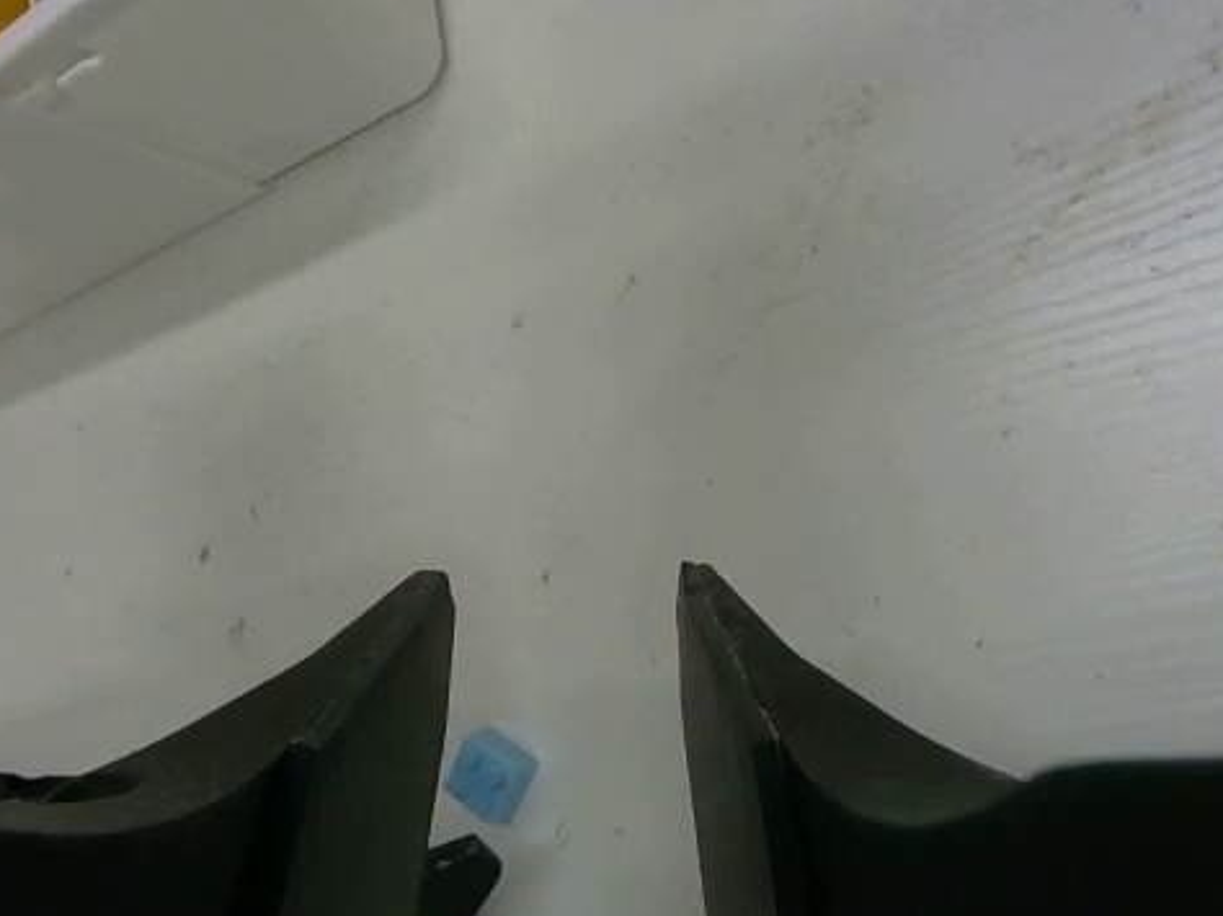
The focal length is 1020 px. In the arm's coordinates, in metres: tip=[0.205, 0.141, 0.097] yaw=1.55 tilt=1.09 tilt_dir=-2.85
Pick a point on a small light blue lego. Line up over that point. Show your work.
Small light blue lego: at (494, 772)
Spot straight below the gripper: (771, 589)
Offset right in the image ≈ -0.069 m
Offset up in the image ≈ -0.042 m
Image right, in the arm's axes = (cos(yaw), sin(yaw)) = (cos(1.55), sin(1.55)) = (0.021, 1.000)
Image up, in the arm's axes = (-sin(yaw), cos(yaw)) = (-1.000, 0.021)
Move = offset right × image right + offset up × image up = -0.069 × (0.021, 1.000) + (-0.042) × (-1.000, 0.021) = (0.041, -0.070) m
New position = tip + move = (0.205, 0.141) + (0.041, -0.070) = (0.246, 0.071) m
Distance to move = √(0.041² + (-0.070)²) = 0.081 m
Lined up to begin with (within 0.02 m)? 0.081 ≥ 0.02, so no
